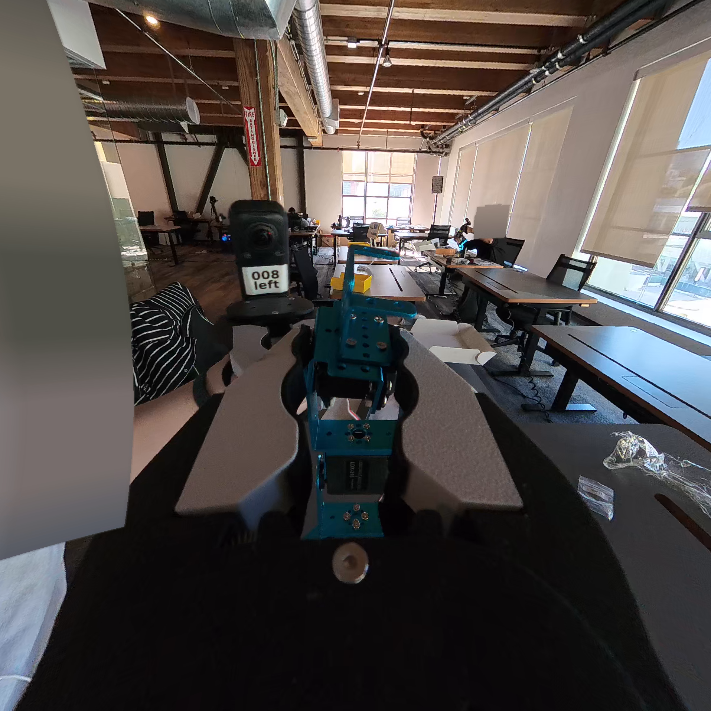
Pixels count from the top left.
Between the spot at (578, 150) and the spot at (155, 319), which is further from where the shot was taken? The spot at (578, 150)
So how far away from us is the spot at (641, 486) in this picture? 0.44 metres
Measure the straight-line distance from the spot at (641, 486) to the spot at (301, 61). 6.08 metres
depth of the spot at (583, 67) 4.09 metres
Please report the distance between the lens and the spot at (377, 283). 2.68 metres
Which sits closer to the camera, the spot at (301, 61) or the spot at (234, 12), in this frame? The spot at (234, 12)
